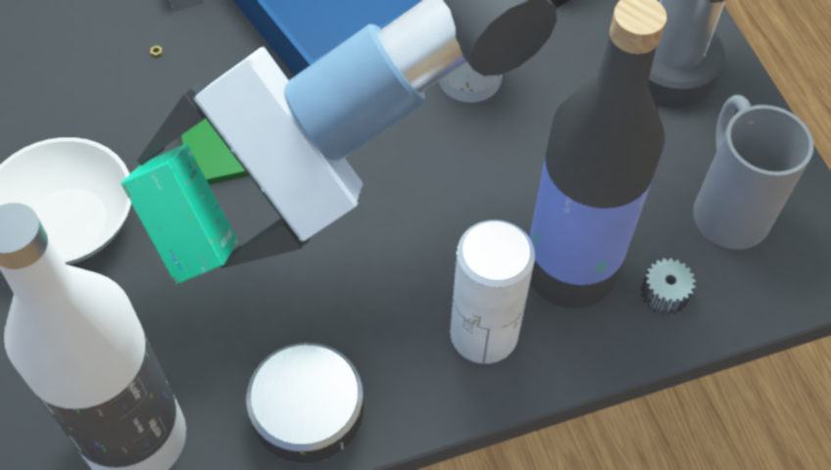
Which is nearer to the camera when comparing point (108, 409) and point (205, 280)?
point (108, 409)

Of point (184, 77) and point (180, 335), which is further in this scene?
point (184, 77)

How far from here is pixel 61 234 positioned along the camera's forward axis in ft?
2.930

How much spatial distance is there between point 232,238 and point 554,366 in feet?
0.871

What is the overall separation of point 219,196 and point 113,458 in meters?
0.261

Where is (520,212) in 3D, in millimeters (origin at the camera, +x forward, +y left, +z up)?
(913, -89, 19)

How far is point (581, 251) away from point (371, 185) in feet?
0.707

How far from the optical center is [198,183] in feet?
2.553

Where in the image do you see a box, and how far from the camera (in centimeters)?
(180, 213), 75.0 centimeters

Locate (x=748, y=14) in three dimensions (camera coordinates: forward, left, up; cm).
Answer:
(211.0, -64.8, 43.0)

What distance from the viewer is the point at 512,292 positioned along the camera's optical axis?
0.740 m

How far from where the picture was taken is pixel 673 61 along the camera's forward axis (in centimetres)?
94.2

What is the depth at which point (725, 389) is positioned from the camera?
5.599ft

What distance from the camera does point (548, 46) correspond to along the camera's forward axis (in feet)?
3.303

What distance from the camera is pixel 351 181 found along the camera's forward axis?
763 mm

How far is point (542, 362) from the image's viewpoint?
843 mm

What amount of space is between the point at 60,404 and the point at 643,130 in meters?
0.401

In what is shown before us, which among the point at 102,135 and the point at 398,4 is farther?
the point at 398,4

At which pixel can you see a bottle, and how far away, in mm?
[599,165], 703 mm
